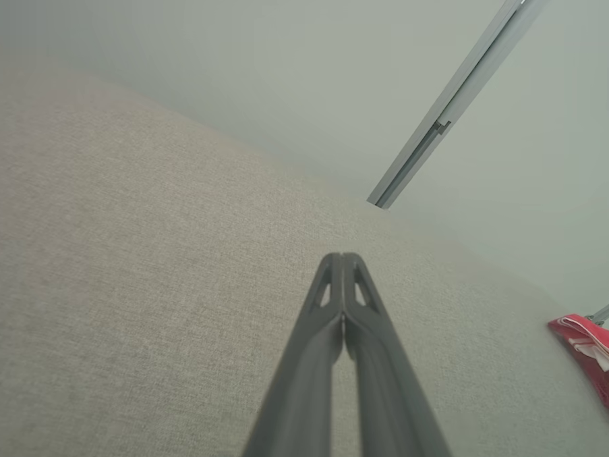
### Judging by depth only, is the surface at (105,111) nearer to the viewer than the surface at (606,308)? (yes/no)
Yes.

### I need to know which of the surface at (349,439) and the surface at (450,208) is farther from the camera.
The surface at (450,208).

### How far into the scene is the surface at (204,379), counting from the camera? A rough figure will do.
Roughly 20 cm.

